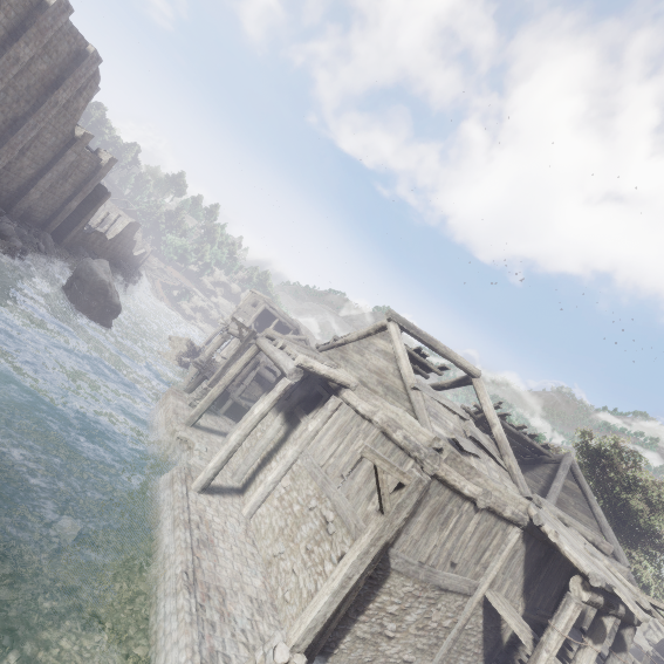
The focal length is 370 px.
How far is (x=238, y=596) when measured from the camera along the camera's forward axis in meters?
8.99

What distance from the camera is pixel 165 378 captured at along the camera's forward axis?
26236 millimetres

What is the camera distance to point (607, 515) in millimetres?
22391

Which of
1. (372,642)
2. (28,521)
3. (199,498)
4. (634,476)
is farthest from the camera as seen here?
(634,476)

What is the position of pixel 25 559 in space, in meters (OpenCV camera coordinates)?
(-6.05, 4.51, 7.55)

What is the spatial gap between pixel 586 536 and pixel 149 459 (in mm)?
16346

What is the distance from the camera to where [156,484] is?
41.0 feet

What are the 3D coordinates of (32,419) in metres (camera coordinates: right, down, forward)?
(-9.13, 2.70, 11.72)

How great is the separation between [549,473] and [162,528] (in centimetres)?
1926

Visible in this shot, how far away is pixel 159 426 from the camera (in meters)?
16.2

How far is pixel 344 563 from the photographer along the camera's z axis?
646 cm

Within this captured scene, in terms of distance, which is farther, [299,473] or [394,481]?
[299,473]

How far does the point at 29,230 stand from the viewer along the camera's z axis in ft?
102

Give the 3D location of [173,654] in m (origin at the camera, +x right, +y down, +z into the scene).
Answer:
(-2.88, 5.91, 6.87)

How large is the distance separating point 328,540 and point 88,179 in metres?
37.5

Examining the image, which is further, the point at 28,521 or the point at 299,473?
the point at 299,473

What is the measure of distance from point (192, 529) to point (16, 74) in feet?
89.3

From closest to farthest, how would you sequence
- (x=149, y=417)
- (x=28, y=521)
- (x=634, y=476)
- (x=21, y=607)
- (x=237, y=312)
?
(x=21, y=607) < (x=28, y=521) < (x=149, y=417) < (x=634, y=476) < (x=237, y=312)

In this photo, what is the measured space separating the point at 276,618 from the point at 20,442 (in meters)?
8.43

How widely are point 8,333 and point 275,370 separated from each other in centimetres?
1317

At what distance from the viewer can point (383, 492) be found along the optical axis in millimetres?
6375

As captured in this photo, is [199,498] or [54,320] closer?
[199,498]

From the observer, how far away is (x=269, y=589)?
33.0ft
